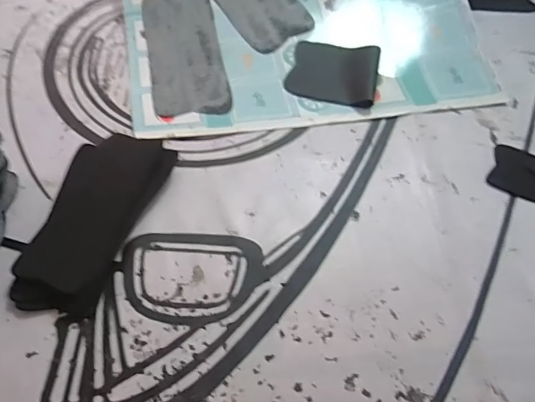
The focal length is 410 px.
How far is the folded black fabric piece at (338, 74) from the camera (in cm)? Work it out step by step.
Edge pixels: (286, 76), (378, 76)
Actual size ≈ 12.0 cm
Size in pixels = 378 − 286 = 92 px
Depth = focal length × actual size / size in pixels = 410 × 12.0 / 92 = 53.5 cm
